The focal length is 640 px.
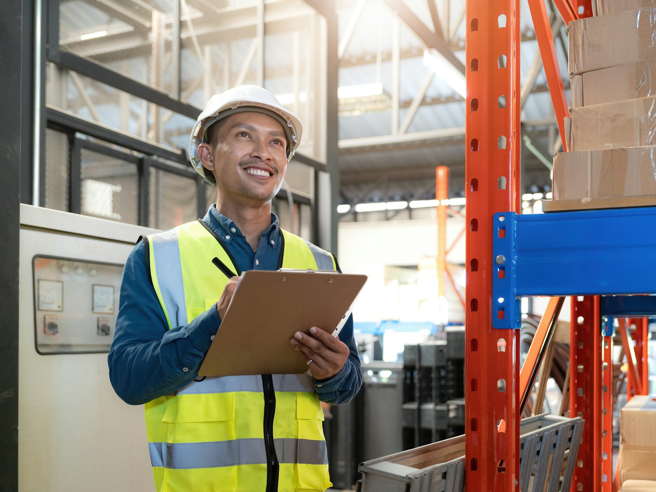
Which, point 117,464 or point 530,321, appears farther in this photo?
point 530,321

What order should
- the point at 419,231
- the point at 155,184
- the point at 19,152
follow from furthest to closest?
the point at 419,231, the point at 155,184, the point at 19,152

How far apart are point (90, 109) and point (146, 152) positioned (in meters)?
0.53

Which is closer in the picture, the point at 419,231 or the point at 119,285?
the point at 119,285

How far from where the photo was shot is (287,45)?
5.84 m

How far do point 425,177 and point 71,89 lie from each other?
67.3 ft

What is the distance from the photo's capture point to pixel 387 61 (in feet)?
53.7

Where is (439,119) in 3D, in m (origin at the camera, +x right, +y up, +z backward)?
(3.41, 3.88, -19.52)

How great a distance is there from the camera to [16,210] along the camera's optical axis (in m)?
2.21

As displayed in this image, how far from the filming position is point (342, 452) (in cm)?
603

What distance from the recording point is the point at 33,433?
249cm

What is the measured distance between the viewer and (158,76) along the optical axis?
441 centimetres

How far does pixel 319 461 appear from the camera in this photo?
1.76 meters

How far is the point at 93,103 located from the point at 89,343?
5.59 ft

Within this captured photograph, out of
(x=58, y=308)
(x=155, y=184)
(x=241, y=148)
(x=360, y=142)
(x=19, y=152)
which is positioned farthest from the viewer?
(x=360, y=142)

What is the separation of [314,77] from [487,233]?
4.83m

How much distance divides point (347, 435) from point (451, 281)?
979cm

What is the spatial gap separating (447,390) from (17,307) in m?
4.36

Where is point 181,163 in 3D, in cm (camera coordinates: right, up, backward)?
(-105, 59, -459)

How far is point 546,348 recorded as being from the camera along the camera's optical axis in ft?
6.87

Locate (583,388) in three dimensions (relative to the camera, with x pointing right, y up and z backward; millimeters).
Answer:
(1017, -568, -2526)

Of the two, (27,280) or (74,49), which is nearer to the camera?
(27,280)

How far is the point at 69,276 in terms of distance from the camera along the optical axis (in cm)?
272
